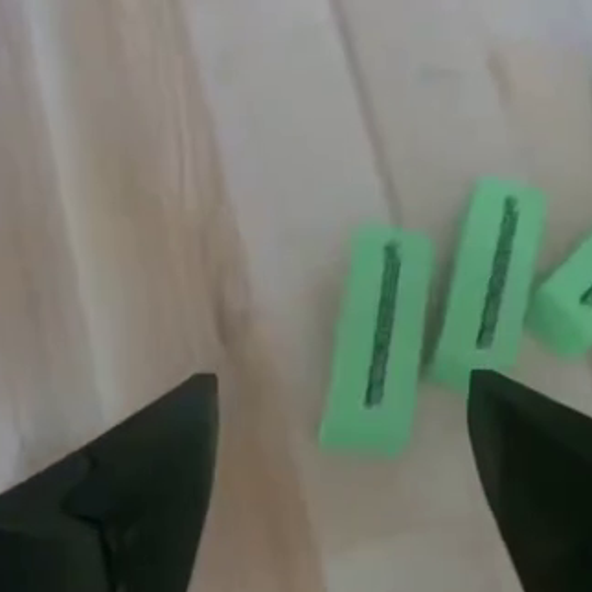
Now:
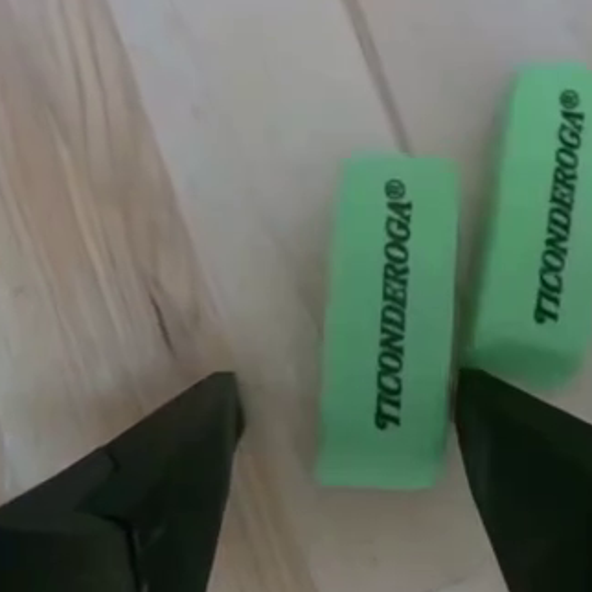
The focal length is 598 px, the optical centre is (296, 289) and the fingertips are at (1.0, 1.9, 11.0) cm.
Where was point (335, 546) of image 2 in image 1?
[327, 503]
